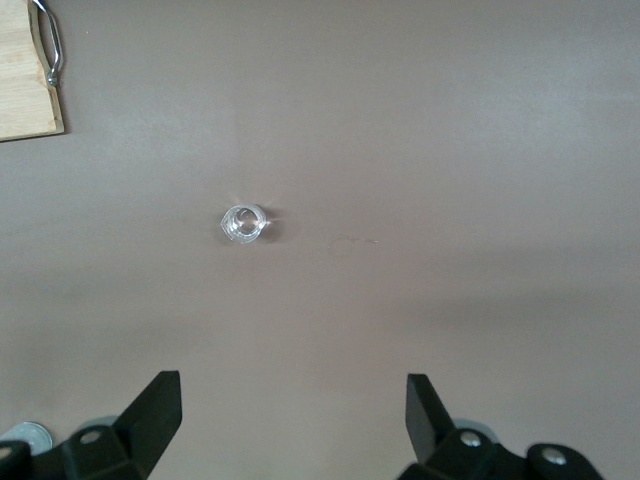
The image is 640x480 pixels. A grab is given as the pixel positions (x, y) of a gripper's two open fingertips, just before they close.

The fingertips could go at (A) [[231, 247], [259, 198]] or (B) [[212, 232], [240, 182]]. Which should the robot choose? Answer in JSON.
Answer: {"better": "A", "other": "slips"}

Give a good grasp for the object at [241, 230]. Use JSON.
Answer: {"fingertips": [[240, 193], [253, 253]]}

